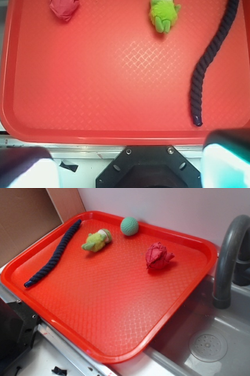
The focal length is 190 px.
how far between the red crumpled ball @ (x=63, y=1) and the yellow-green plush toy @ (x=163, y=10)
Give it in cm. No need to be exact.
14 centimeters

Depth of the red tray @ (x=102, y=89) from the viewer, in cm? No need to be exact.
27 centimeters

So how far away from us is the yellow-green plush toy @ (x=163, y=10) in this picture, in cm? No need to be exact.
25 centimeters

How far from the camera would you say the red crumpled ball @ (x=63, y=1) is, in cm? No need to be exact.
26 centimeters

The spot at pixel (x=100, y=32) is how far from the camera, in cm? No need to be exact.
28 centimeters

how far away is the spot at pixel (x=62, y=39) from the camera in this shot
Give it in cm. No need to be exact.
28 centimeters

In the actual world, the red tray @ (x=102, y=89) is how far from the spot at pixel (x=122, y=19), in cm? No need to be exact.
11 centimeters

Quick one: depth of the spot at pixel (x=18, y=103), in cm? No need to be exact.
28 centimeters

